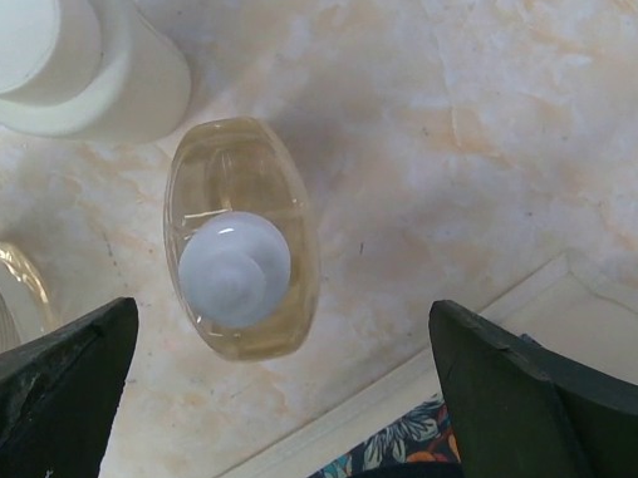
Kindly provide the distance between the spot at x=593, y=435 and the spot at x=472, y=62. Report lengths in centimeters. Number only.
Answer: 27.4
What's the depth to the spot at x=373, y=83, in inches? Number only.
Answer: 11.9
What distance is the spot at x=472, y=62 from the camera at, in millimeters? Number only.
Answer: 304
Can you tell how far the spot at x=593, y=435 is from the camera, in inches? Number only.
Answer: 2.9
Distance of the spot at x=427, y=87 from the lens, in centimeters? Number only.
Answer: 30.4
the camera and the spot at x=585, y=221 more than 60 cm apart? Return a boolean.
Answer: false
